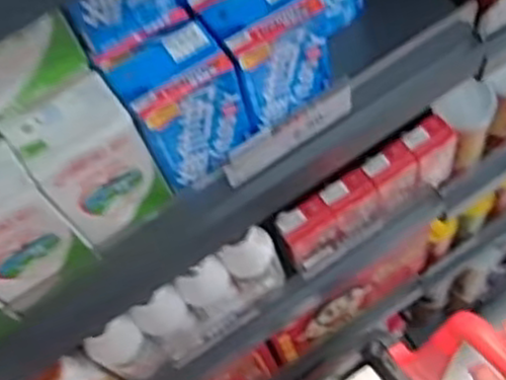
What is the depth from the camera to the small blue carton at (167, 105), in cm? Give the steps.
Opposite edges: (148, 39), (223, 163)
Actual size across the view: about 9.1 cm
Apparent size = sqrt((223 - 148)^2 + (163 - 39)^2) = 145 px
Focal length: about 740 px
Depth = focal length * actual size / apparent size = 740 * 9.1 / 145 = 46.4 cm
